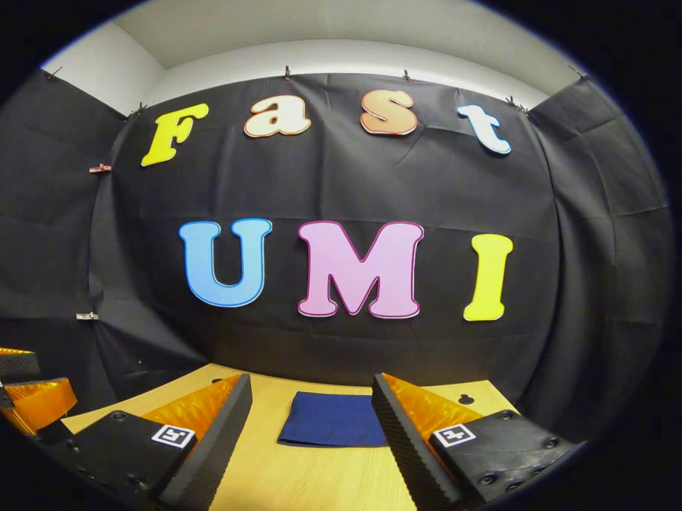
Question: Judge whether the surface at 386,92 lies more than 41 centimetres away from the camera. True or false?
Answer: true

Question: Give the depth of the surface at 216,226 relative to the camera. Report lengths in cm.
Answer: about 69.7 centimetres

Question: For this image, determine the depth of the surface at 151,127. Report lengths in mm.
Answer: about 729 millimetres

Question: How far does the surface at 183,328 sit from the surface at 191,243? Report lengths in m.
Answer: about 0.361 metres

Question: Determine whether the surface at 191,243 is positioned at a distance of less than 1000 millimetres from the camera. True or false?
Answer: true

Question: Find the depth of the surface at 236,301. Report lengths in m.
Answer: about 0.696 metres

